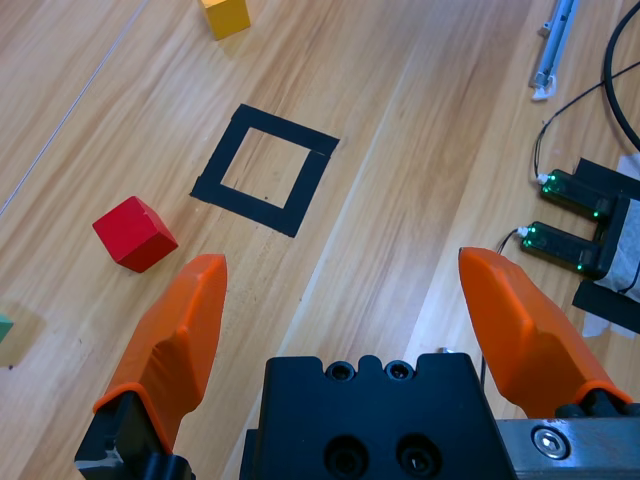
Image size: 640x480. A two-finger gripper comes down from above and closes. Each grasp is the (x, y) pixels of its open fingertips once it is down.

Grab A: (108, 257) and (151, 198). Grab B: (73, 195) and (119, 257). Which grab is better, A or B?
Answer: A

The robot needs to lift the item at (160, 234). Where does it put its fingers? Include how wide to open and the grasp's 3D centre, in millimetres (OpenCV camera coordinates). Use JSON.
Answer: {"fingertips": [[111, 261], [175, 216]], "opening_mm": 63, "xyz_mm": [-147, -4, 329]}

